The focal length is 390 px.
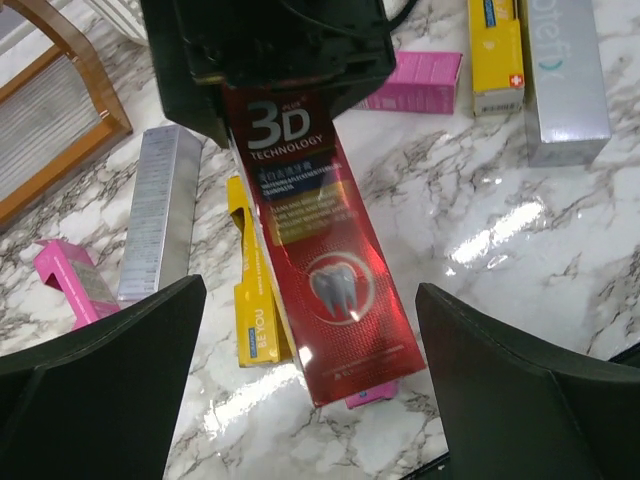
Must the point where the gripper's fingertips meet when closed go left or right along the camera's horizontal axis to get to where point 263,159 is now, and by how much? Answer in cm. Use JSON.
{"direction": "left", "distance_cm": 2.4}

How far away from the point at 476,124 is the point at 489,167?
41 mm

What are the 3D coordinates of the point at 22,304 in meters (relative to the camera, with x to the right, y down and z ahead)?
(-0.324, 0.064, 0.417)

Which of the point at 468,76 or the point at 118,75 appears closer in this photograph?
the point at 468,76

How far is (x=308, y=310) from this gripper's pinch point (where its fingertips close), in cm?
3.4

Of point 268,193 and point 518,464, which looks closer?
point 518,464

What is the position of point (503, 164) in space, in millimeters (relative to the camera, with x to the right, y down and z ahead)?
(144, -64, 311)

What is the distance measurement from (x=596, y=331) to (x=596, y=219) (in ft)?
0.26

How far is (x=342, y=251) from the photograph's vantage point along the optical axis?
191mm

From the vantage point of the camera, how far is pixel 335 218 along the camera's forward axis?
0.20 meters

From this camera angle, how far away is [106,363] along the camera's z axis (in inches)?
3.46

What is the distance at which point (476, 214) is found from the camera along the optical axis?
0.31 meters

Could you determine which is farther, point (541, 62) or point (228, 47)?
point (541, 62)

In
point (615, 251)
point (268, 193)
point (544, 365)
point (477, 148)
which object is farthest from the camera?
point (477, 148)

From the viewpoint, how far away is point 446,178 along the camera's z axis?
12.64 inches

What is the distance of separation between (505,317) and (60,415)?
27.7 cm

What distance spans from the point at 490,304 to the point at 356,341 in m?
0.15

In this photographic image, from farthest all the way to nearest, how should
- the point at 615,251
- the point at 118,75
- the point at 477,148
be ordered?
the point at 118,75
the point at 477,148
the point at 615,251

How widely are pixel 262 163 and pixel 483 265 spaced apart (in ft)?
0.62

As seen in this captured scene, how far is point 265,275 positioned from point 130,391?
0.21 m

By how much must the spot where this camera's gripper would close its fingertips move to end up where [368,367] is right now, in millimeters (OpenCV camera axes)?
(27, 37, 27)

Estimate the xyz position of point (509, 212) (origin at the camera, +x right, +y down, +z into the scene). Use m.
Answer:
(0.144, -0.025, 0.300)

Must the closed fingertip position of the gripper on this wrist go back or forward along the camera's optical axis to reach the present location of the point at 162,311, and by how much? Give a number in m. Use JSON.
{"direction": "back", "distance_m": 0.031}

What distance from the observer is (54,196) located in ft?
1.47

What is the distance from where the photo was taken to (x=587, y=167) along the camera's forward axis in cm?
29.3

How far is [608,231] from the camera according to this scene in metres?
0.28

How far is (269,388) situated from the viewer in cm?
31.6
